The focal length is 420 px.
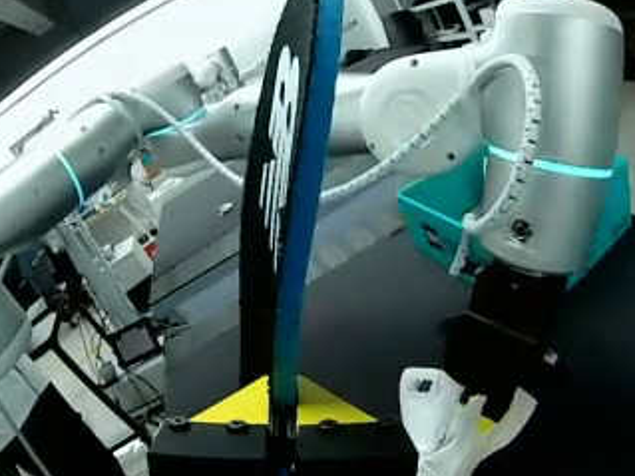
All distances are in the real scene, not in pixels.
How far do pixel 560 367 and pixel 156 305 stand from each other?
1.218 metres

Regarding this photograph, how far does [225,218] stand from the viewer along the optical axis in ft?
5.669

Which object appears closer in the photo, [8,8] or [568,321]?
[568,321]

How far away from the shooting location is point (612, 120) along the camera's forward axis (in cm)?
21.5

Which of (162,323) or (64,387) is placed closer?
(162,323)

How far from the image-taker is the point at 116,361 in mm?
1960

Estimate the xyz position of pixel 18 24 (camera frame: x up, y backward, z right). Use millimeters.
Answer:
(2172, -3040, -3008)

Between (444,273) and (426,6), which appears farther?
(426,6)

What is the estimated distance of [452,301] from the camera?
718 mm

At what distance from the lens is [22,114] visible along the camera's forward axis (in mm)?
3850

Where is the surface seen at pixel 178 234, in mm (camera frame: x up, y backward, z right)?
(17, -1873, -647)

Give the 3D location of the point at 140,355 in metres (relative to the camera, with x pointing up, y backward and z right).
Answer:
(-0.590, -1.882, -0.867)

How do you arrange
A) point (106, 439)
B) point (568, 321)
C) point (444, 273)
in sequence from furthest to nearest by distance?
point (106, 439) > point (444, 273) > point (568, 321)

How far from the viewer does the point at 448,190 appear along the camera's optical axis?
2.889 feet

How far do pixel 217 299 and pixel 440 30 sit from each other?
450.5 centimetres

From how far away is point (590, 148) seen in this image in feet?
0.717

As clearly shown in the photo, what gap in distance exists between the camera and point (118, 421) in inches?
84.68

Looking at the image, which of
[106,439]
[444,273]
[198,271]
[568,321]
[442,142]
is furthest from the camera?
[106,439]

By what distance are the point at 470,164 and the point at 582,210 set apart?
0.678m

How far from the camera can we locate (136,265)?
8.830ft

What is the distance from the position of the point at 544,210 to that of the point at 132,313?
229.2 centimetres

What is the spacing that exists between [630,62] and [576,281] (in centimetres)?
334.8

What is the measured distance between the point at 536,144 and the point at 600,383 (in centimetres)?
40.0
